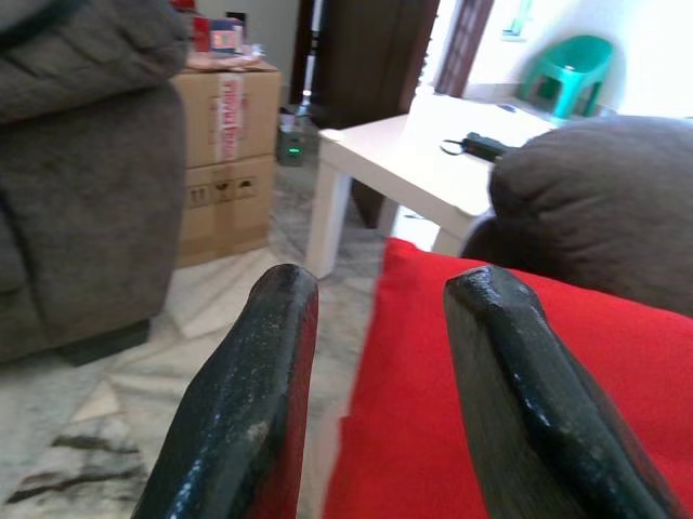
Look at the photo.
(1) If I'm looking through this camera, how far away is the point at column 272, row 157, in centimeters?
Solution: 93.1 centimetres
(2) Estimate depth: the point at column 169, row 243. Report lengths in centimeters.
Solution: 67.2 centimetres
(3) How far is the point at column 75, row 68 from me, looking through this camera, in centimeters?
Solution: 43.1 centimetres
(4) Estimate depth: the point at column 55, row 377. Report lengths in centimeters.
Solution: 70.4 centimetres
